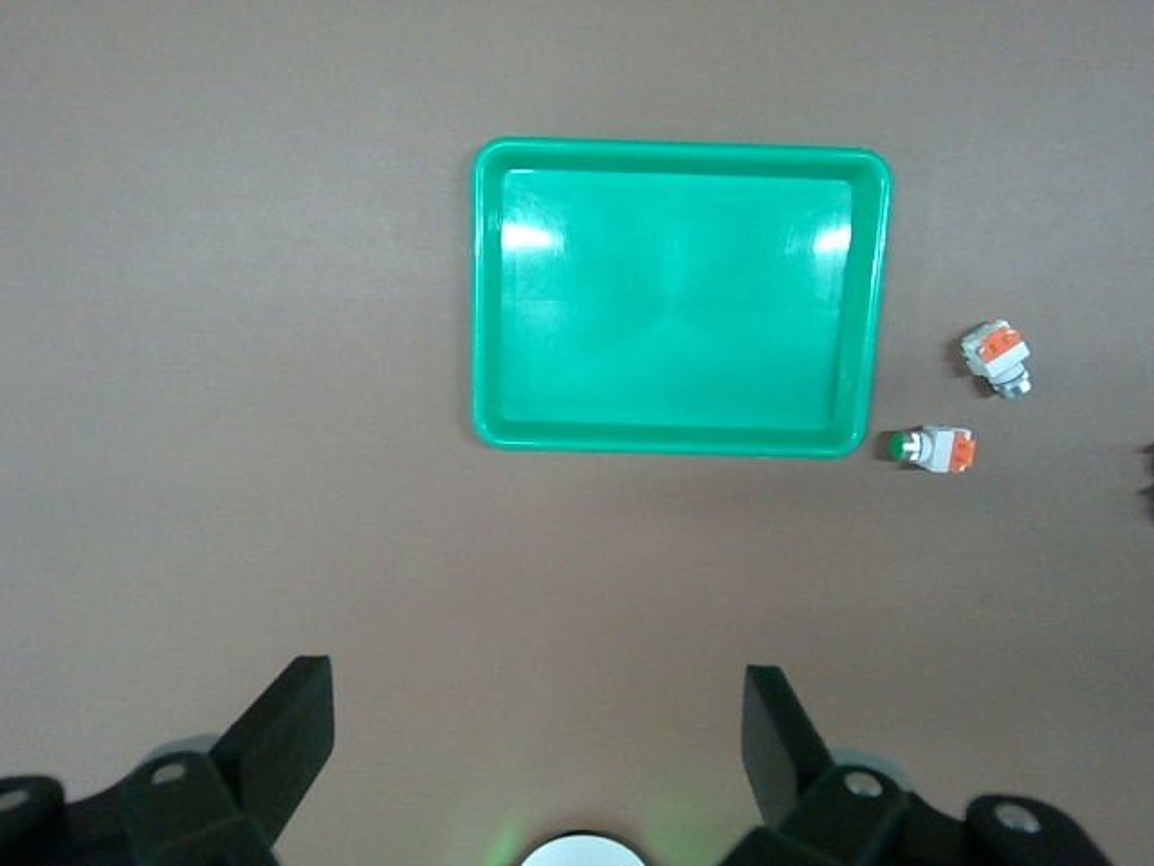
Input: is the green tray thinner than 0.1 meters across
Output: No
Input: How wide does the hand have to open to take one of the white-grey buttons in meters? Answer in a sentence.
Output: For one of the white-grey buttons, the width is 0.039 meters.
Input: How long is one of the white-grey buttons from one end to the other in meters? Answer in a sentence.
Output: The span of one of the white-grey buttons along its longest direction is 0.070 meters.
